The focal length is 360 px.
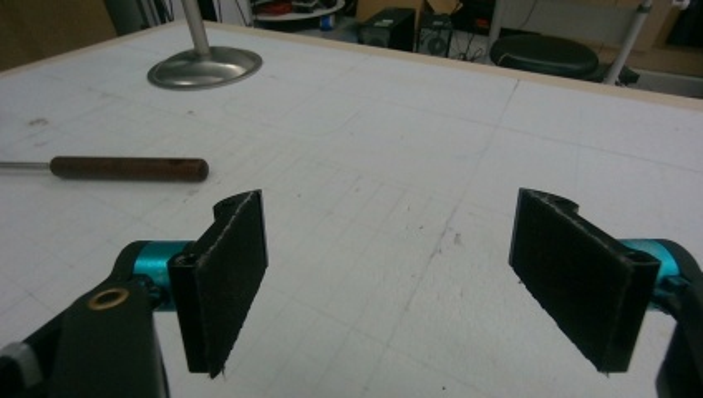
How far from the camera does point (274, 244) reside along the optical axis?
23.5cm

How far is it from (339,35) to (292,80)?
8.735 feet

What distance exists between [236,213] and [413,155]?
246mm

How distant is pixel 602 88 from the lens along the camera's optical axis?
40.7cm

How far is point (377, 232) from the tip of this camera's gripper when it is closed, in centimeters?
12.9

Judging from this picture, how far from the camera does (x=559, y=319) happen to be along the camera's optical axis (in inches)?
3.26

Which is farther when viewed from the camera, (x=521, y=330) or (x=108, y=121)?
(x=108, y=121)

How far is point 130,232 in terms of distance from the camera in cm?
24.5

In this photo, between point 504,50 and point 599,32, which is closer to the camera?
point 504,50

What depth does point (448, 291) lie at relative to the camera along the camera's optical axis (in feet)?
0.67

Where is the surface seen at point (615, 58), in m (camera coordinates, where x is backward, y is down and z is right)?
(-1.575, -0.616, 1.165)

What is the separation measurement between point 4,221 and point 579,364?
37.4 centimetres

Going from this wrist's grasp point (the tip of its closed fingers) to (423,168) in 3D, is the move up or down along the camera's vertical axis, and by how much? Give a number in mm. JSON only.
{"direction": "up", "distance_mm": 31}

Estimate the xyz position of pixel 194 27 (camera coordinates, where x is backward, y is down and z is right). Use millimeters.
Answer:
(-446, -213, -195)

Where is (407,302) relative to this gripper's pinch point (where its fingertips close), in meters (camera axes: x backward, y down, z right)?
(-0.087, 0.051, 0.022)

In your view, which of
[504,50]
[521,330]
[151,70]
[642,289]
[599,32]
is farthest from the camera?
[599,32]

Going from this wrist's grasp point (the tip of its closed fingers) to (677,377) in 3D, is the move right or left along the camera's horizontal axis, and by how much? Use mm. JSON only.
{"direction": "right", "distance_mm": 44}

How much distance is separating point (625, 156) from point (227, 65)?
447mm

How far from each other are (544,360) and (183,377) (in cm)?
17.4

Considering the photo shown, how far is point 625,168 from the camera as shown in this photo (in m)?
0.29

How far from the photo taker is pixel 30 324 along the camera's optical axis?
19.3 cm

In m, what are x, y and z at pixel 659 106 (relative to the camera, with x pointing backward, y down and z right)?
(-0.372, -0.095, 0.320)

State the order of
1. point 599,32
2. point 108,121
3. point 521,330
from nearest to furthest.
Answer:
point 521,330
point 108,121
point 599,32

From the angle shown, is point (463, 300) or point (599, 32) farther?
point (599, 32)

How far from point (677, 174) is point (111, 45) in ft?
2.42

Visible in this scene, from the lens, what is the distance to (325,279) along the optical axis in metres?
0.21

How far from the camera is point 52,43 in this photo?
1569 millimetres
